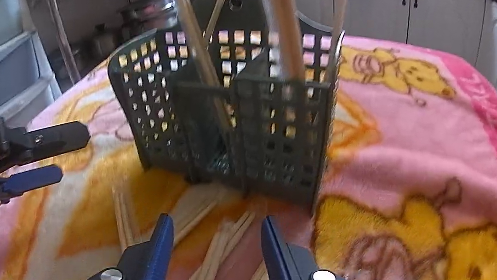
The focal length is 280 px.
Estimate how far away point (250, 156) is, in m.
0.208
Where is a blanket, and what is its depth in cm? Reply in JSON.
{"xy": [438, 199], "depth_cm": 18.6}
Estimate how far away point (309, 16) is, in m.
1.365
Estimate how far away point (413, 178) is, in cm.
20.7
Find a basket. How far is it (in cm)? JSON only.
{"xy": [271, 151], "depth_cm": 19.6}
